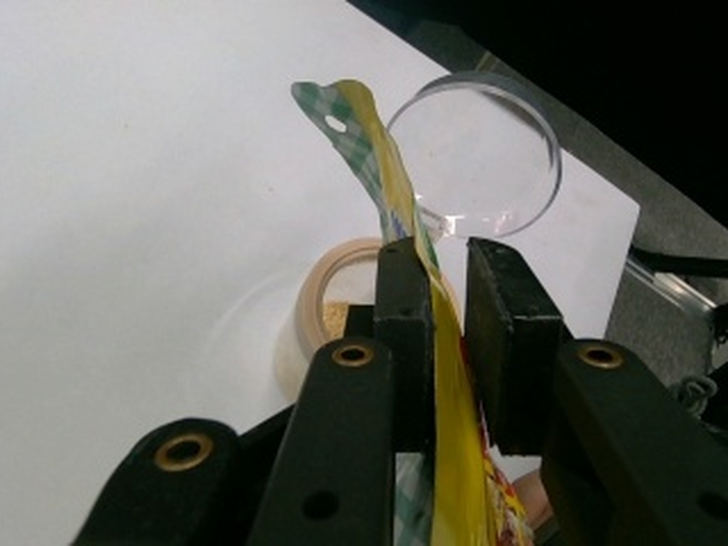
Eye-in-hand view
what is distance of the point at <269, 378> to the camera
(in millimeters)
around 297 mm
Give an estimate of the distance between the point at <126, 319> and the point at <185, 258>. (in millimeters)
around 50 mm
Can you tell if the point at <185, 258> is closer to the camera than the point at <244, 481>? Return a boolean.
false
